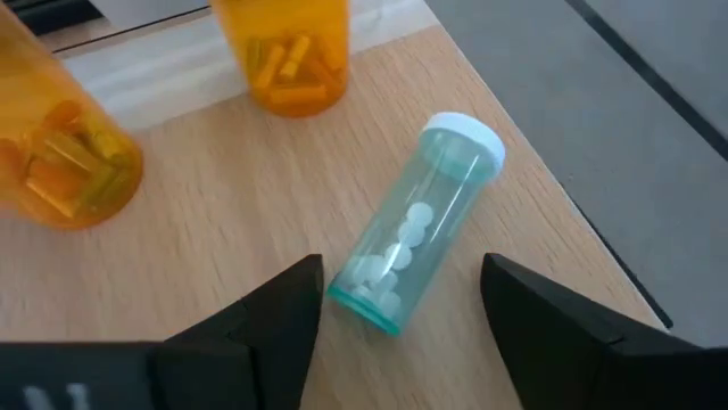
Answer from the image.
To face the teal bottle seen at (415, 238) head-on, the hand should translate 0 cm to the right and 1 cm up.
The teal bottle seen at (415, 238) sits 11 cm from the camera.
